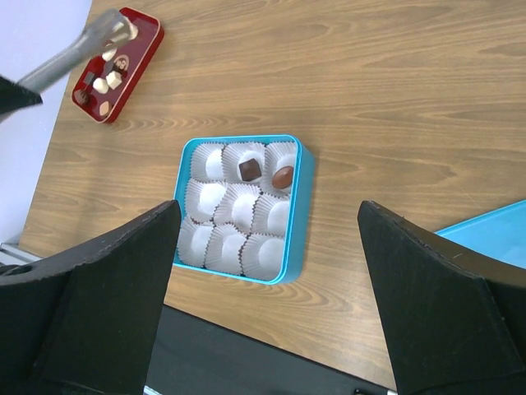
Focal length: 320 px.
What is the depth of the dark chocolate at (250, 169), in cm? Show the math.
Physical span ≈ 3.0 cm
Endpoints: (240, 173), (260, 167)
Apparent span = √((260 − 240)² + (173 − 167)²) = 21 px
Distance from the camera = focal length × physical span / apparent span = 320 × 3.0 / 21 = 45.7 cm
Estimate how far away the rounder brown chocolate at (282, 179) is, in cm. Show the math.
Physical span ≈ 2.8 cm
Endpoints: (282, 168), (282, 188)
Apparent span = 188 − 168 = 20 px
Distance from the camera = focal length × physical span / apparent span = 320 × 2.8 / 20 = 44.8 cm
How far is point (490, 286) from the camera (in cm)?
6.3
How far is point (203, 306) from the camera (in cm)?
47.2
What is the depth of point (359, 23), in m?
0.45
